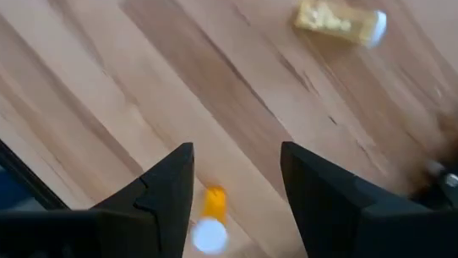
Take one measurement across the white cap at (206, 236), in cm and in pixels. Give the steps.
True size ~ 2.8 cm
Edge pixels: (192, 236), (227, 236)
Apparent size = 227 - 192 = 35 px
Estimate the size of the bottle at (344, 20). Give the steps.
True size ~ 7.1 cm
Edge pixels: (299, 8), (384, 31)
Apparent size = sqrt((384 - 299)**2 + (31 - 8)**2) = 88 px
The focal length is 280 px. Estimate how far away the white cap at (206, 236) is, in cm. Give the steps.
Distance = focal length * true size / apparent size = 280 * 2.8 / 35 = 22.4 cm
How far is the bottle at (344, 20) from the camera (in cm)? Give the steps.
Distance = focal length * true size / apparent size = 280 * 7.1 / 88 = 22.6 cm
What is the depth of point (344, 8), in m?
0.224
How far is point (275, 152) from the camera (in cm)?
25.9
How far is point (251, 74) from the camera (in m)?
0.242
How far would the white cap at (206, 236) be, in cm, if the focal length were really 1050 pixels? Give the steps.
Distance = focal length * true size / apparent size = 1050 * 2.8 / 35 = 84.0 cm
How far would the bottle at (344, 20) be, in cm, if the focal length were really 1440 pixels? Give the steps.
Distance = focal length * true size / apparent size = 1440 * 7.1 / 88 = 116.2 cm
